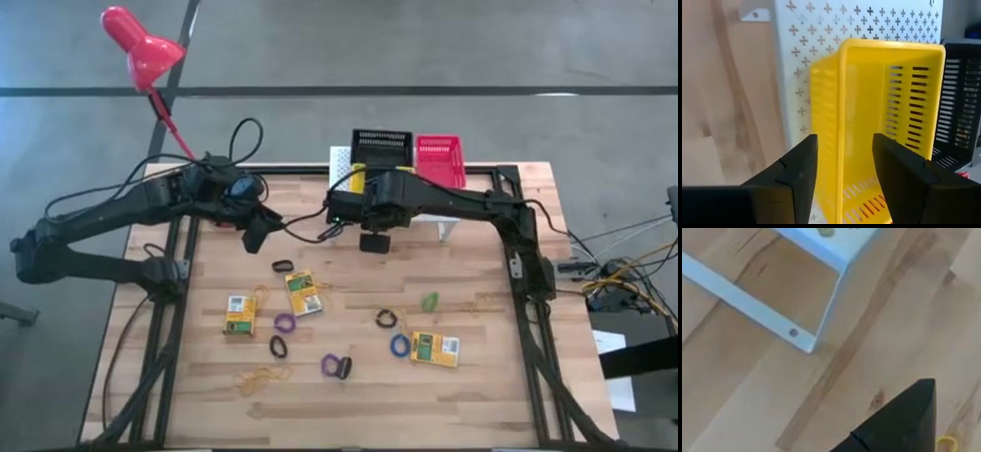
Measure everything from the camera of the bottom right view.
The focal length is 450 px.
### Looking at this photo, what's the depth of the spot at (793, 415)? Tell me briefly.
About 35.0 cm.

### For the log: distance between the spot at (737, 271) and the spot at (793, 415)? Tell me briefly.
Estimated: 12.6 cm.

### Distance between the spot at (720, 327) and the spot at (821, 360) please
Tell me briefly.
Approximately 7.8 cm.

